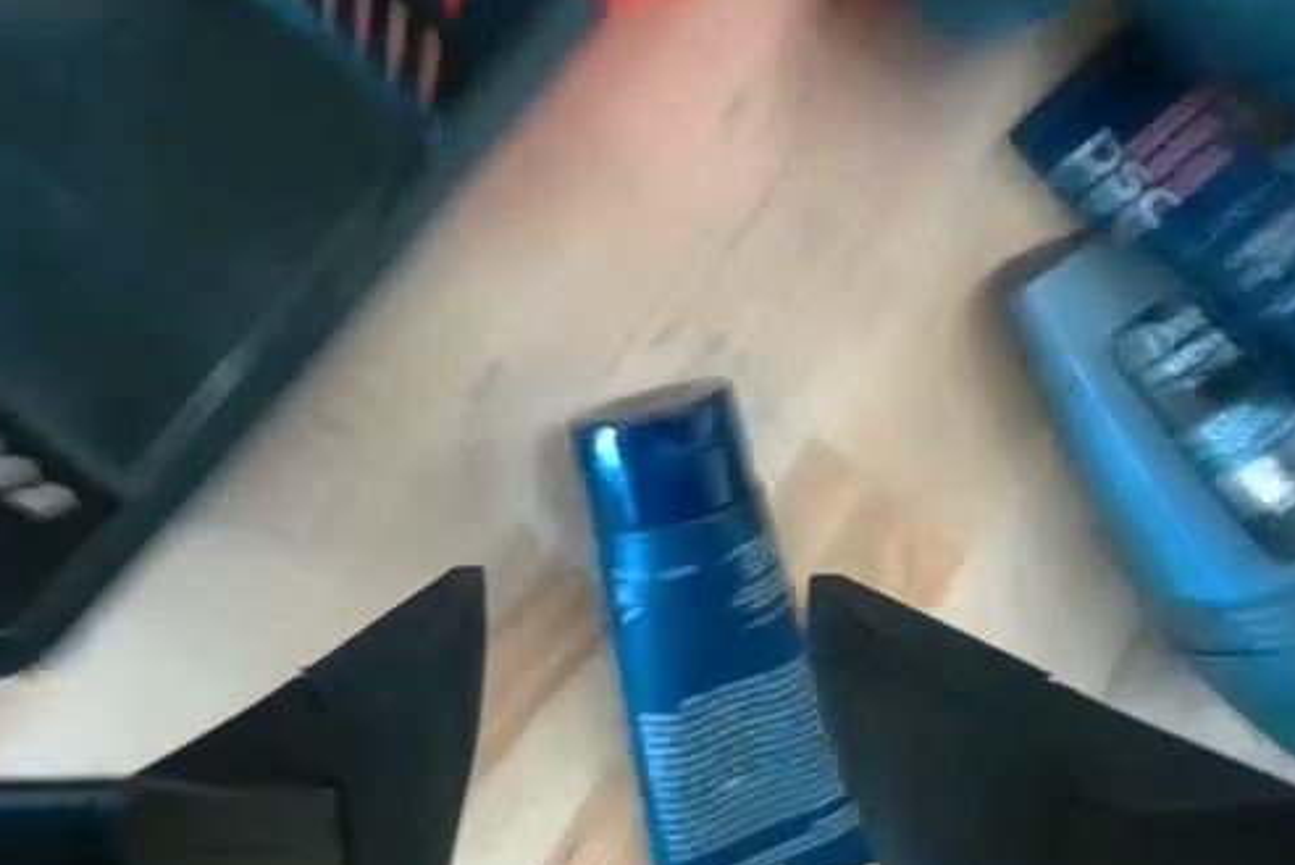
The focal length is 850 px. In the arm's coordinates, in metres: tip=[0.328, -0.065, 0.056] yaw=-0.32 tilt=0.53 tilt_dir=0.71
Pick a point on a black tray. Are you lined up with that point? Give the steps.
Black tray: pixel (40, 290)
Spot straight below the gripper: (550, 587)
Error right in the picture ≈ -0.086 m
Error up in the picture ≈ 0.049 m
Picture right, in the arm's axes = (cos(yaw), sin(yaw)) = (cos(-0.32), sin(-0.32)) = (0.949, -0.315)
Picture up, in the arm's axes = (-sin(yaw), cos(yaw)) = (0.315, 0.949)
Move = error right * picture right + error up * picture up = -0.086 * (0.949, -0.315) + 0.049 * (0.315, 0.949) = (-0.066, 0.074) m
New position = tip + move = (0.328, -0.065) + (-0.066, 0.074) = (0.262, 0.009) m
Distance to move = sqrt((-0.066)^2 + 0.074^2) = 0.099 m
Lined up (within 0.02 m)? 0.099 >= 0.02, so no
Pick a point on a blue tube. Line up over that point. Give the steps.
Blue tube: pixel (702, 666)
Spot straight below the gripper: (550, 587)
Error right in the picture ≈ 0.020 m
Error up in the picture ≈ -0.011 m
Picture right, in the arm's axes = (cos(yaw), sin(yaw)) = (cos(-0.32), sin(-0.32)) = (0.949, -0.315)
Picture up, in the arm's axes = (-sin(yaw), cos(yaw)) = (0.315, 0.949)
Move = error right * picture right + error up * picture up = 0.020 * (0.949, -0.315) + (-0.011) * (0.315, 0.949) = (0.016, -0.017) m
New position = tip + move = (0.328, -0.065) + (0.016, -0.017) = (0.344, -0.082) m
Distance to move = sqrt(0.016^2 + (-0.017)^2) = 0.023 m
Lined up before the move (within 0.02 m)? 0.023 >= 0.02, so no
